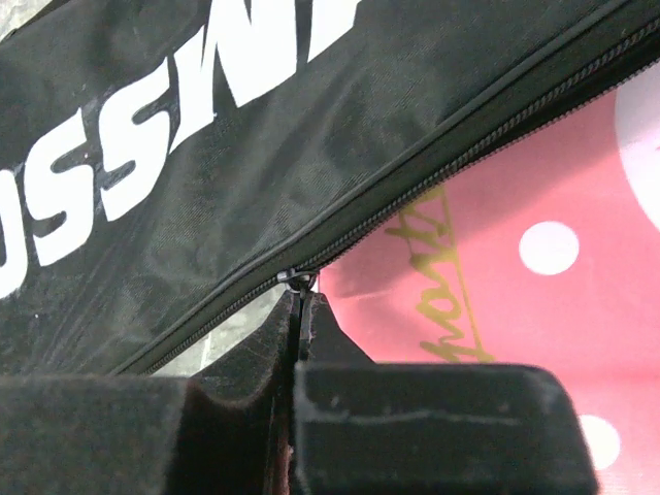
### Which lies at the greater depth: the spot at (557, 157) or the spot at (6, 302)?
spot at (6, 302)

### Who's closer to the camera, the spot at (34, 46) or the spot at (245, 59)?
spot at (245, 59)

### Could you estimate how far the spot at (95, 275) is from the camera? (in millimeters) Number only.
189

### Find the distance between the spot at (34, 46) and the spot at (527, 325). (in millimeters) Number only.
239

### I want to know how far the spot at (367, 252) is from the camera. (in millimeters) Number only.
165

